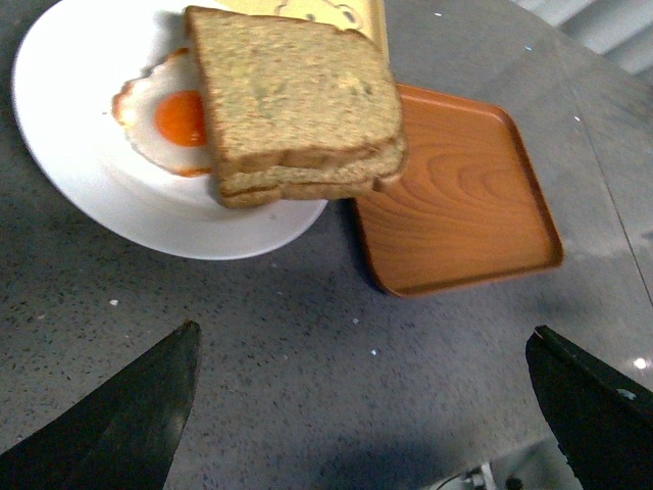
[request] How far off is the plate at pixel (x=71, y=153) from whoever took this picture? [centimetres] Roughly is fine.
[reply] It's about 23 cm away.
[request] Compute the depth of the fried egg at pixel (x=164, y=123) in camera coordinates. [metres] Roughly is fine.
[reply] Approximately 0.26 m.
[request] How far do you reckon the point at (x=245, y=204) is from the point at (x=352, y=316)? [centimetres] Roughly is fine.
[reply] roughly 12 cm
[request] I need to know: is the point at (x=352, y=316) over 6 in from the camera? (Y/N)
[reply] Y.
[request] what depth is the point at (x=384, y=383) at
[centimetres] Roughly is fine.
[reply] Depth: 31 cm.
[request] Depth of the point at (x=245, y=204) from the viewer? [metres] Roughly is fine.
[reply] 0.28 m or so.
